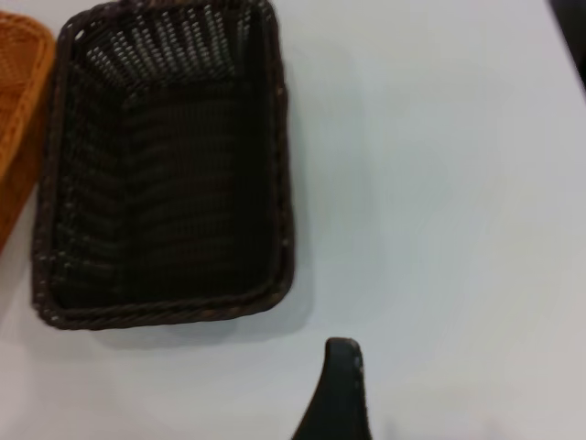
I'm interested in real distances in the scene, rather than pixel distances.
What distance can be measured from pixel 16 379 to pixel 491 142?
1.509ft

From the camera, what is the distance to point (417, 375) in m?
0.432

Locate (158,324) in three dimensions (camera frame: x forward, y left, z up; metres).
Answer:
(0.398, 0.092, -0.071)

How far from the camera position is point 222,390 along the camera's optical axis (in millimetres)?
440

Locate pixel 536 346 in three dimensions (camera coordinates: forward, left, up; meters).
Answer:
(0.438, -0.193, -0.095)

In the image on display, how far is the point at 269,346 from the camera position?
45.0cm

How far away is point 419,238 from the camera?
47.4 centimetres

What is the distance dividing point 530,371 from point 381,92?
276mm

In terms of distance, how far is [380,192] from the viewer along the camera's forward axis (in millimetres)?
491

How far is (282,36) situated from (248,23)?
5.0 cm

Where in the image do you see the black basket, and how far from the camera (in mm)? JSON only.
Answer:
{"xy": [165, 165], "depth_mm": 541}

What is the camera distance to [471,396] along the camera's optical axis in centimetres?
42.9

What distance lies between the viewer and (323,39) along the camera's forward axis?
558mm

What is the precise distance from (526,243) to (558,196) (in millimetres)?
55

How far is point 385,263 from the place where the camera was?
0.467m

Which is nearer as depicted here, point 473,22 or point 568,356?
point 568,356
